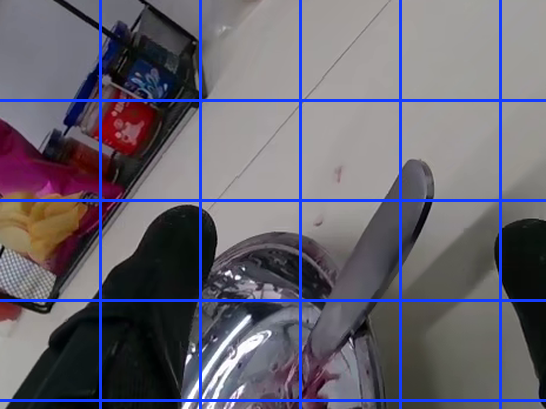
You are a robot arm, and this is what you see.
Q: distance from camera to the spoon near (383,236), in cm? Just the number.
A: 9.9
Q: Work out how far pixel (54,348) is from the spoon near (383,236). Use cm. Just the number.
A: 6.5
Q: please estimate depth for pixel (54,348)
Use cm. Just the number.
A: 6.7
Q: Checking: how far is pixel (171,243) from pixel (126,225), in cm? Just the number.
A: 35.8
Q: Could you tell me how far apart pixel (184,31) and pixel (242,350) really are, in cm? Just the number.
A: 43.0
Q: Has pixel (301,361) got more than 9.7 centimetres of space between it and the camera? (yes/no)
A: yes
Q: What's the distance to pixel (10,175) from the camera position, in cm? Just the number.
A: 45.1
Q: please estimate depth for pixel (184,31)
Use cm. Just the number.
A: 51.4
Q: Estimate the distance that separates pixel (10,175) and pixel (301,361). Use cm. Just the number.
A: 41.0
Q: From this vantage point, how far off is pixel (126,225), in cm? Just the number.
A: 43.0
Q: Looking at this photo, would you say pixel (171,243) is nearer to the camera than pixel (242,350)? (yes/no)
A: yes
